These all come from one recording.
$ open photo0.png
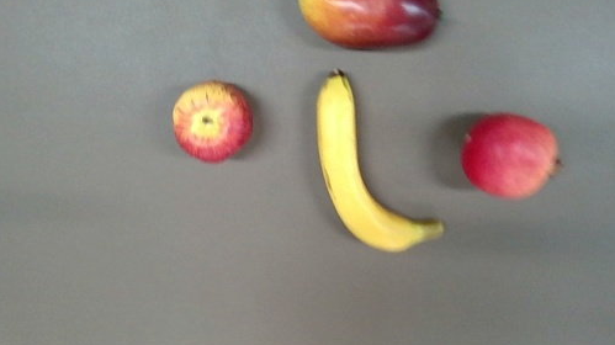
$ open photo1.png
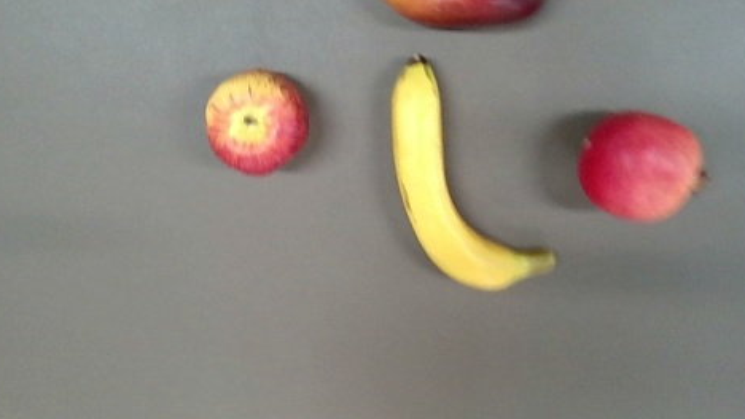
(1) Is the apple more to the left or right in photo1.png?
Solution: left
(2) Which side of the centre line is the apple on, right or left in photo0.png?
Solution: left
